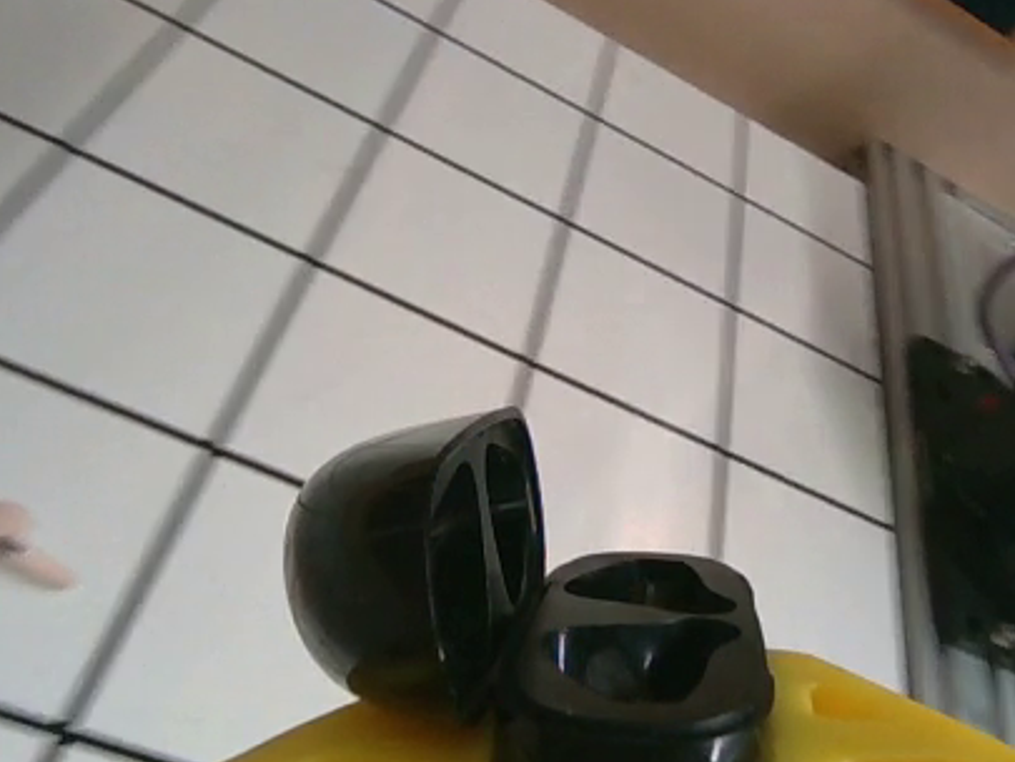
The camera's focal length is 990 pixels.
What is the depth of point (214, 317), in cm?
36.8
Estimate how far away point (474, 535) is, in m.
0.08
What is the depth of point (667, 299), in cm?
50.5
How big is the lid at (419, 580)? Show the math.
Physical size ≈ 2.2 cm
Edges: (397, 436), (440, 716)
Size in the image = sqrt((440 - 397)^2 + (716 - 436)^2) = 283 px
